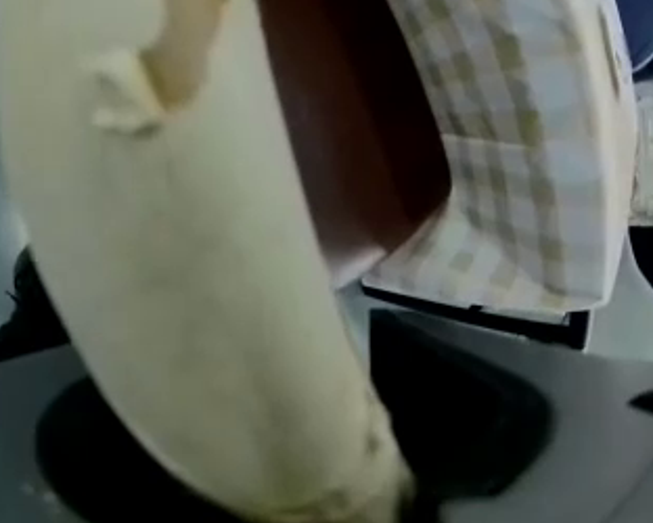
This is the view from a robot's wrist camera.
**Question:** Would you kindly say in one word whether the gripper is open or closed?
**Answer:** Open

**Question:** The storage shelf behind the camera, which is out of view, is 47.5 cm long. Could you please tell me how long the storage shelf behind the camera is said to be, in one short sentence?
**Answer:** The storage shelf is 47.5 cm long.

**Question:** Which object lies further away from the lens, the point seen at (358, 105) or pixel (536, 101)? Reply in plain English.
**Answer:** The point seen at (358, 105), I'd say.

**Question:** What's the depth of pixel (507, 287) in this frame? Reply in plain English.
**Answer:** Roughly 16.1 inches from the viewpoint.

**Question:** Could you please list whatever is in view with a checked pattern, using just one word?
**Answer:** Container

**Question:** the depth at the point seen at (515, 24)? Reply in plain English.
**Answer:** Its depth is about 7.8 inches.

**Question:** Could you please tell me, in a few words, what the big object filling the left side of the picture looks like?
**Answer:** A long, cream-coloured, rounded object

